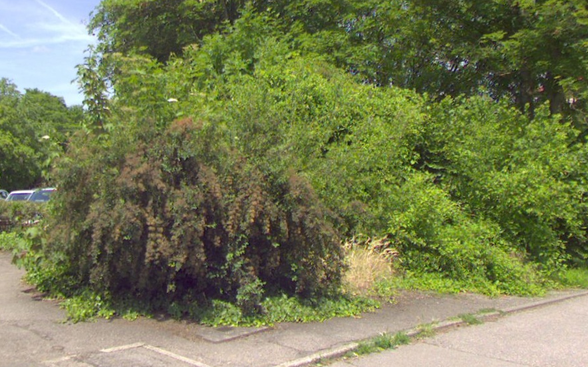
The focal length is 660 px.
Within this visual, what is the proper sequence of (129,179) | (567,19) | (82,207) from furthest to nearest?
(567,19) → (82,207) → (129,179)

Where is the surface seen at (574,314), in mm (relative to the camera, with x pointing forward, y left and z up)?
(8034, -2964, -1380)

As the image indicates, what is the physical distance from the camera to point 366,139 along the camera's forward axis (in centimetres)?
1187

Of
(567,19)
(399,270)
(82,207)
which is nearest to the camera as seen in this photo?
(82,207)

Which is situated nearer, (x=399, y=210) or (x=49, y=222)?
(x=49, y=222)

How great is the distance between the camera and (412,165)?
12.1 m

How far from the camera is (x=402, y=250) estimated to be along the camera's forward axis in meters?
9.96

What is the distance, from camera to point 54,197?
6.85 metres

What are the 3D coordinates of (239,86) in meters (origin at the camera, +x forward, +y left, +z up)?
(11.50, 0.95, 1.61)

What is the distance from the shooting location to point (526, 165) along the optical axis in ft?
36.3

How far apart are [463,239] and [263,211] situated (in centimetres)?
435

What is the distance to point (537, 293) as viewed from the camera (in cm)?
940

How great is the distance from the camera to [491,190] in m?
11.4

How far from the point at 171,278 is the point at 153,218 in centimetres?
114

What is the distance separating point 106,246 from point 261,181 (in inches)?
65.1

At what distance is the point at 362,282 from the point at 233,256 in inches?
88.7

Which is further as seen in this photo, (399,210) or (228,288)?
(399,210)

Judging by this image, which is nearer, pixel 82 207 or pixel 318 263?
pixel 82 207

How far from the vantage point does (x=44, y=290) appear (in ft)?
23.7

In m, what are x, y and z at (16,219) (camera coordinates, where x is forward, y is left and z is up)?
(6.36, 2.82, -0.35)

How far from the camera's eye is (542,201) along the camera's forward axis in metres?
10.8

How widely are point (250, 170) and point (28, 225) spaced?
7.99ft

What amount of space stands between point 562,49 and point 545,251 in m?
11.8
